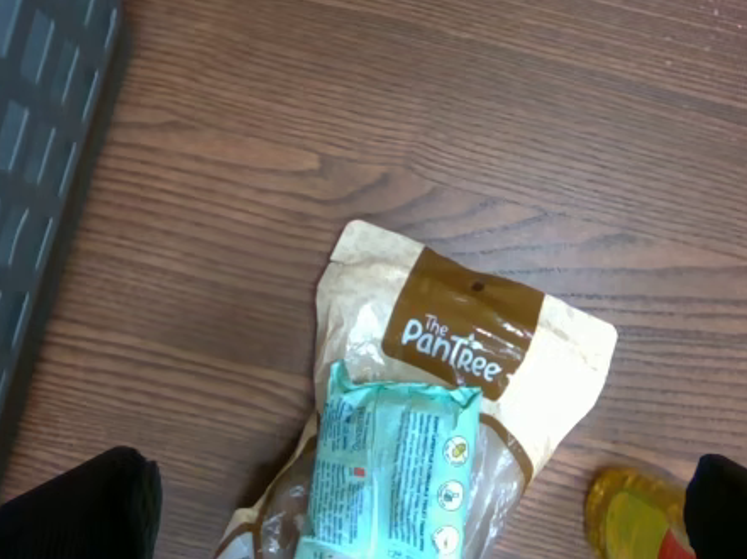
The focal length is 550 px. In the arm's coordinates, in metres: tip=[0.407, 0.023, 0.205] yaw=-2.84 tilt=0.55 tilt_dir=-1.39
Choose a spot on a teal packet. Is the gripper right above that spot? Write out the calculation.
Teal packet: pixel (383, 532)
Spot straight below the gripper: (384, 392)
Offset right in the image ≈ 0.002 m
Offset up in the image ≈ -0.062 m
Image right, in the arm's axes = (cos(yaw), sin(yaw)) = (cos(-2.84), sin(-2.84)) = (-0.955, -0.297)
Image up, in the arm's axes = (-sin(yaw), cos(yaw)) = (0.297, -0.955)
Move = offset right · image right + offset up · image up = 0.002 · (-0.955, -0.297) + (-0.062) · (0.297, -0.955) = (-0.020, 0.059) m
Target = tip + move = (0.407, 0.023) + (-0.020, 0.059) = (0.387, 0.082) m
Length of the move = √((-0.020)² + 0.059²) = 0.062 m
Lined up (within 0.02 m)? 0.062 ≥ 0.02, so no
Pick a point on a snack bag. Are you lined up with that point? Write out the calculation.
Snack bag: pixel (429, 321)
Spot straight below the gripper: (384, 392)
Offset right in the image ≈ 0.022 m
Offset up in the image ≈ 0.033 m
Image right, in the arm's axes = (cos(yaw), sin(yaw)) = (cos(-2.84), sin(-2.84)) = (-0.955, -0.297)
Image up, in the arm's axes = (-sin(yaw), cos(yaw)) = (0.297, -0.955)
Move = offset right · image right + offset up · image up = 0.022 · (-0.955, -0.297) + 0.033 · (0.297, -0.955) = (-0.011, -0.038) m
Target = tip + move = (0.407, 0.023) + (-0.011, -0.038) = (0.396, -0.015) m
Length of the move = √((-0.011)² + (-0.038)²) = 0.040 m
Lined up (within 0.02 m)? 0.040 ≥ 0.02, so no
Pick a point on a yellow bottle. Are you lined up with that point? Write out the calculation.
Yellow bottle: pixel (636, 527)
Spot straight below the gripper: (384, 392)
Offset right in the image ≈ 0.118 m
Offset up in the image ≈ -0.062 m
Image right, in the arm's axes = (cos(yaw), sin(yaw)) = (cos(-2.84), sin(-2.84)) = (-0.955, -0.297)
Image up, in the arm's axes = (-sin(yaw), cos(yaw)) = (0.297, -0.955)
Move = offset right · image right + offset up · image up = 0.118 · (-0.955, -0.297) + (-0.062) · (0.297, -0.955) = (-0.131, 0.024) m
Target = tip + move = (0.407, 0.023) + (-0.131, 0.024) = (0.276, 0.047) m
Length of the move = √((-0.131)² + 0.024²) = 0.133 m
Lined up (within 0.02 m)? 0.133 ≥ 0.02, so no
